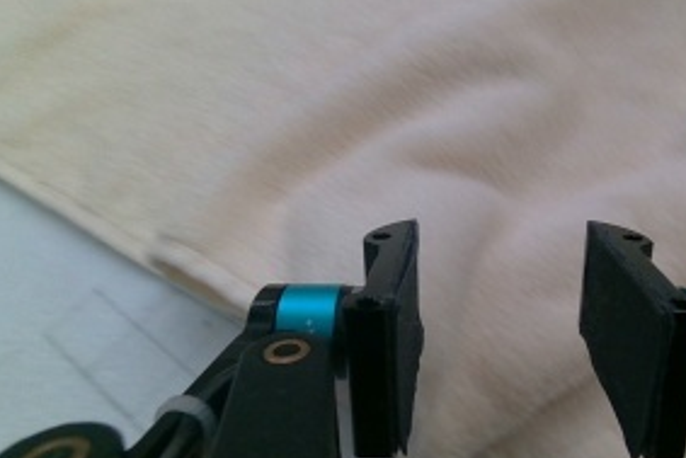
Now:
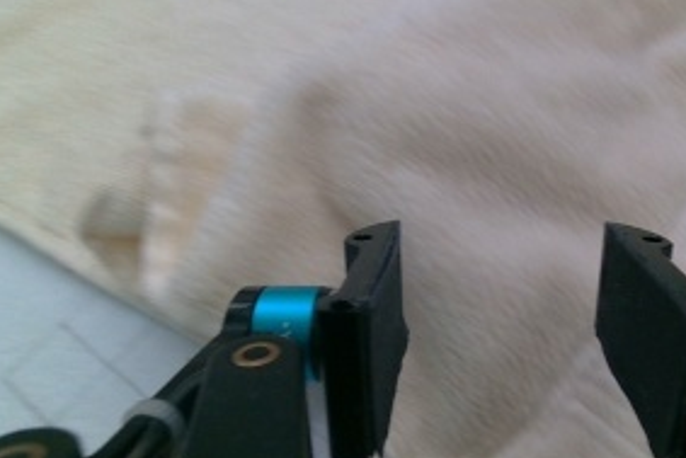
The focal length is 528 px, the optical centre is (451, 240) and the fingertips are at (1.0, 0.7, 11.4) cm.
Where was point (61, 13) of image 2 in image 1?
[99, 19]
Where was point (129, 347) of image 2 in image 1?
[155, 311]
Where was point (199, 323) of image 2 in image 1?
[219, 294]
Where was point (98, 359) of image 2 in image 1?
[128, 321]
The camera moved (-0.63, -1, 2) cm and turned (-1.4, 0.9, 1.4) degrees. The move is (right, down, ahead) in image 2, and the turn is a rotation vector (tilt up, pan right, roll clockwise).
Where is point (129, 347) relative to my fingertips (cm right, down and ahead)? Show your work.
Match in image 1: (155, 311)
Lens distortion: small
With the camera's turn undone = (155, 311) rotated by (1.4, -0.9, -1.4) degrees = (147, 306)
Shift in y = 306 − 347 = -41 px
Pixels from centre = 306 − 240 = 66 px
Depth = (focal length × move down − pixels from centre × move ahead) ÷ shift = (528 × (-1) − 66 × 2) ÷ (-41) = (-528 − 132) ÷ (-41) = -660 ÷ (-41) = 16.1 cm
Right of the camera = (x − centre x) × depth ÷ focal length = (129 − 451) × 16.1 ÷ 528 = -9.8 cm
Down from the camera = (y − centre y) × depth ÷ focal length = (347 − 240) × 16.1 ÷ 528 = 3.3 cm
From the fingertips = (right, down, depth) − fingertips = (-9.8, 3.3, 16.1) − (1.0, 0.7, 11.4) = (-10.8, 2.6, 4.7) cm
Would closing now pinch that exact spot? no
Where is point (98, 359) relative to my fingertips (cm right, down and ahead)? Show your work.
Match in image 1: (128, 321)
Lens distortion: small
With the camera's turn undone = (128, 321) rotated by (1.4, -0.9, -1.4) degrees = (120, 317)
Shift in y = 317 − 359 = -42 px
Pixels from centre = 317 − 240 = 77 px
Depth = (focal length × move down − pixels from centre × move ahead) ÷ shift = (528 × (-1) − 77 × 2) ÷ (-42) = (-528 − 154) ÷ (-42) = -682 ÷ (-42) = 16.2 cm
Right of the camera ≈ -11.0 cm
Down from the camera ≈ 3.7 cm
From the fingertips = (right, down, depth) − fingertips = (-11.0, 3.7, 16.2) − (1.0, 0.7, 11.4) = (-12.0, 3.0, 4.8) cm
Would closing now pinch that exact spot? no
